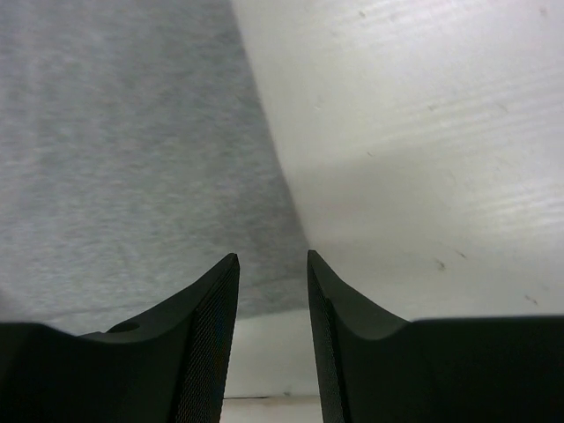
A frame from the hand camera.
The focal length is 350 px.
Which is farther away in this picture, the surface at (40, 40) or the surface at (247, 18)? the surface at (40, 40)
Estimate the distance between the camera and the surface at (142, 324). 76 millimeters
From where this photo was taken, how far away is the surface at (330, 215)? 170 millimeters
From this vantage point, how far off is the surface at (270, 222)? 178 millimeters
For this image, determine the depth of the surface at (420, 82). 142 millimeters
